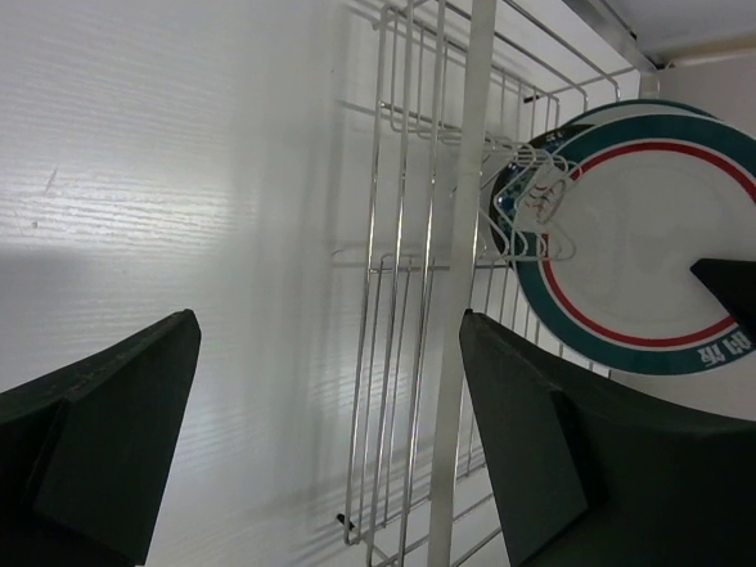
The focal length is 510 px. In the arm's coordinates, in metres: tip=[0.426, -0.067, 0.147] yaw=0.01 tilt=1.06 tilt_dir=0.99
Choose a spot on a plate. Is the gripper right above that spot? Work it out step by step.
Plate: pixel (660, 201)
Going straight down, the gripper lands at: (139, 287)
Offset right in the picture ≈ 0.357 m
Offset up in the picture ≈ 0.048 m
Picture right, in the arm's axes = (cos(yaw), sin(yaw)) = (cos(0.01), sin(0.01)) = (1.000, 0.010)
Picture up, in the arm's axes = (-sin(yaw), cos(yaw)) = (-0.010, 1.000)
Move = offset right * picture right + offset up * picture up = 0.357 * (1.000, 0.010) + 0.048 * (-0.010, 1.000) = (0.357, 0.052) m
Goal = tip + move = (0.426, -0.067) + (0.357, 0.052) = (0.783, -0.015) m
Distance to move = sqrt(0.357^2 + 0.052^2) = 0.361 m
Lined up (within 0.02 m)? 0.361 >= 0.02, so no
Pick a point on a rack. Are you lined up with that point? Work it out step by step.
Rack: pixel (466, 90)
Going straight down, the gripper lands at: (139, 287)
Offset right in the picture ≈ 0.131 m
Offset up in the picture ≈ 0.099 m
Picture right, in the arm's axes = (cos(yaw), sin(yaw)) = (cos(0.01), sin(0.01)) = (1.000, 0.010)
Picture up, in the arm's axes = (-sin(yaw), cos(yaw)) = (-0.010, 1.000)
Move = offset right * picture right + offset up * picture up = 0.131 * (1.000, 0.010) + 0.099 * (-0.010, 1.000) = (0.130, 0.100) m
Goal = tip + move = (0.426, -0.067) + (0.130, 0.100) = (0.556, 0.033) m
Distance to move = sqrt(0.130^2 + 0.100^2) = 0.164 m
Lined up (within 0.02 m)? 0.164 >= 0.02, so no
